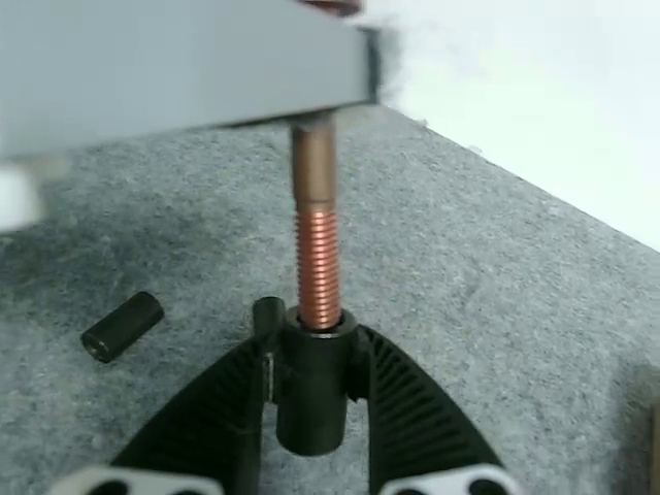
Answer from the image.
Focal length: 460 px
<question>Moving a pointer rightward across the image, is the spare sleeve at (122, 326) reached after the black sleeve at (311, 403)?</question>
<answer>No.</answer>
<question>In a mirror-image copy of this photo, is the spare sleeve at (122, 326) to the right or left of the black sleeve at (311, 403)?</question>
<answer>Right.</answer>
